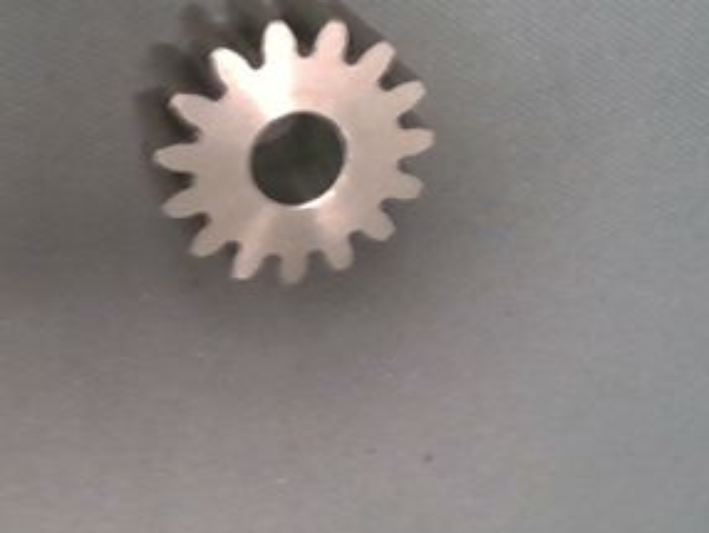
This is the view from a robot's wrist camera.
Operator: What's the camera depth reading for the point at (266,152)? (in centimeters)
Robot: 14.2 cm
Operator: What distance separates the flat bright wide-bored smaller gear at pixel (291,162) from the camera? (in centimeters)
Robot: 14.3 cm
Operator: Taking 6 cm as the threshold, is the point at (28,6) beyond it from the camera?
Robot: yes
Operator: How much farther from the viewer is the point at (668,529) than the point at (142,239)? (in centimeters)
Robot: 8.5 cm
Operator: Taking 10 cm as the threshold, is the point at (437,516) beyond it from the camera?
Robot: yes
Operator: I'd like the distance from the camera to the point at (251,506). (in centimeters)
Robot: 20.4 cm
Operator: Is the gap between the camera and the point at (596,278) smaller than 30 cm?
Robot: yes
